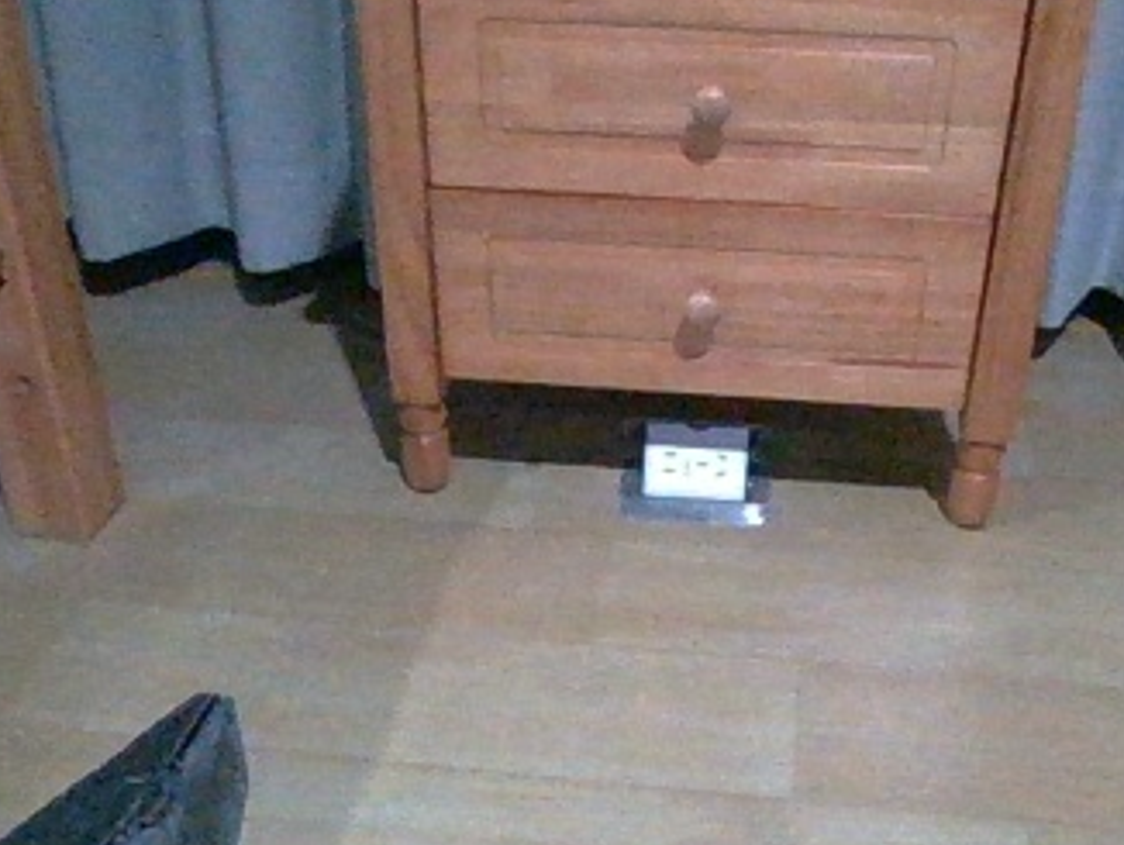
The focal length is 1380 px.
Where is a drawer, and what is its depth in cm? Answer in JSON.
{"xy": [574, 84], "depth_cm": 86.9}
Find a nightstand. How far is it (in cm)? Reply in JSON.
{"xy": [725, 43], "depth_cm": 84.8}
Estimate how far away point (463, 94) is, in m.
0.880
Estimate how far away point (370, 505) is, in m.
1.070
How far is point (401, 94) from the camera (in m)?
0.883
